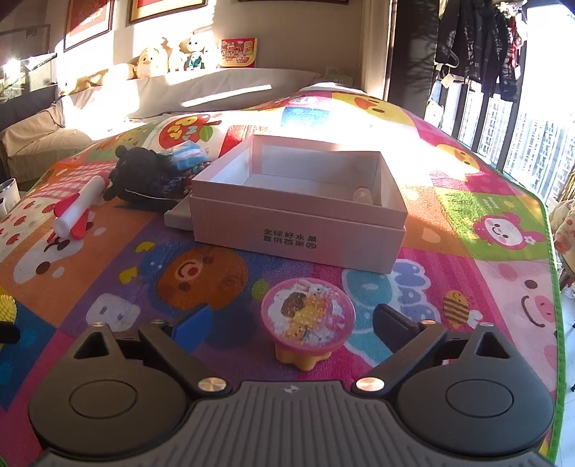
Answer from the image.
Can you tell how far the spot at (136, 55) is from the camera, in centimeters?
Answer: 135.2cm
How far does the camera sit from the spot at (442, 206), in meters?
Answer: 0.370m
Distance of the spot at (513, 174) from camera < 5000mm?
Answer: yep
